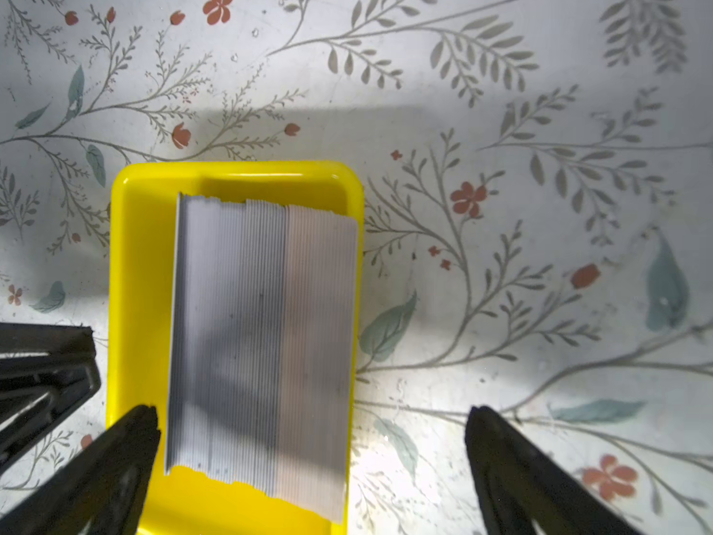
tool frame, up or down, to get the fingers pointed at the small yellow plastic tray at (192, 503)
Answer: Down.
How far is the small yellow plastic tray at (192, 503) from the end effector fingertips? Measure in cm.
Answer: 7.2cm.
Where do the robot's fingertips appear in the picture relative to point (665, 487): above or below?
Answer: Above.
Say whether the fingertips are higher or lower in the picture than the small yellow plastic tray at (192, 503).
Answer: Higher.
